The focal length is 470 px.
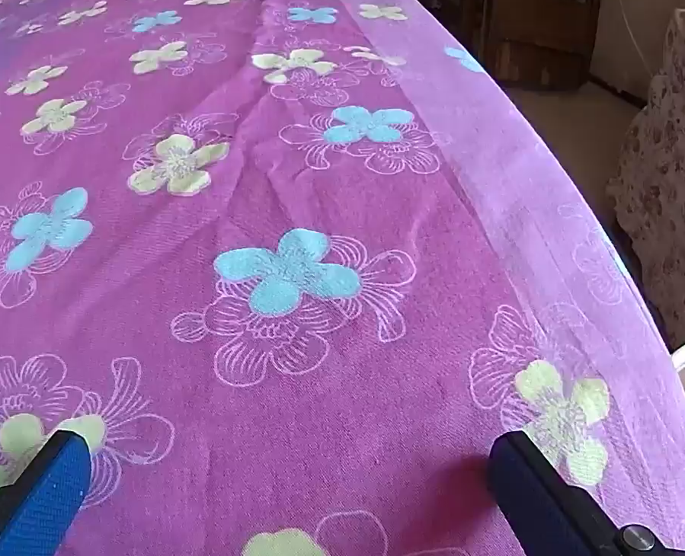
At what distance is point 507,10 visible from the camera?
1021 mm

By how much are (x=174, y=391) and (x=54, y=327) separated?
47mm

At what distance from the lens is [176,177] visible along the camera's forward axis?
17.1 cm

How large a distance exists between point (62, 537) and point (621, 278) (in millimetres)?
198

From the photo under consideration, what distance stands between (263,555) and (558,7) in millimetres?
1372

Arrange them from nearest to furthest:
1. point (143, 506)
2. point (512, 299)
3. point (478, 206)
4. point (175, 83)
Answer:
point (143, 506) → point (512, 299) → point (478, 206) → point (175, 83)

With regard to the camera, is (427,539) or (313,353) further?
(313,353)

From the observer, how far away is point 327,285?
144mm

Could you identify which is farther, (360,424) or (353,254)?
(353,254)

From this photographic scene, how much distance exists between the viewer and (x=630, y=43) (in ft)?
3.611

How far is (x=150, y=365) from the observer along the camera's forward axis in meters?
0.121

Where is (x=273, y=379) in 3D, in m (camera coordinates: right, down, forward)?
(-0.018, 0.027, 0.122)

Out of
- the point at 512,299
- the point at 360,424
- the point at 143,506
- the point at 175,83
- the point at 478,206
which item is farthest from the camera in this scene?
the point at 175,83

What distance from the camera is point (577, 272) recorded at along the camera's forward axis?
0.520 feet

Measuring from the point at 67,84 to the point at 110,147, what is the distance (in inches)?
3.57

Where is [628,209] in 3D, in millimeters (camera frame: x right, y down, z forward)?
(552, -135, 775)

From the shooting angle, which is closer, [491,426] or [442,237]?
[491,426]

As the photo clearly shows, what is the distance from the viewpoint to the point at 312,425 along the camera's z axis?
0.115 meters

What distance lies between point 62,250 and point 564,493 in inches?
6.55

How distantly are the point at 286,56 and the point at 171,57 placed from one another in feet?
0.225

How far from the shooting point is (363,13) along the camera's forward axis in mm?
306

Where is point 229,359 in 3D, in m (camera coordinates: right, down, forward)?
(-0.031, 0.022, 0.125)

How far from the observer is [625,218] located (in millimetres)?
792
